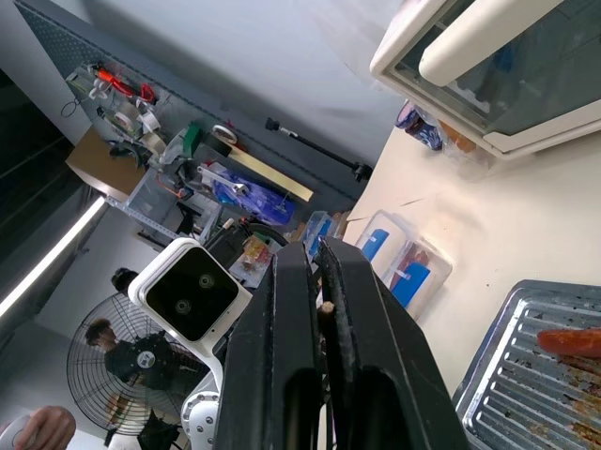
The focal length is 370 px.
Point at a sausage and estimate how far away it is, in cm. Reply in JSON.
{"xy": [570, 342], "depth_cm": 21.7}
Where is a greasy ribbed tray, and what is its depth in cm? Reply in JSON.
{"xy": [522, 397], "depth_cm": 23.9}
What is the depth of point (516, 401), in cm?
24.1
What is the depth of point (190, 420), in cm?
26.7
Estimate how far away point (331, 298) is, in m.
0.077
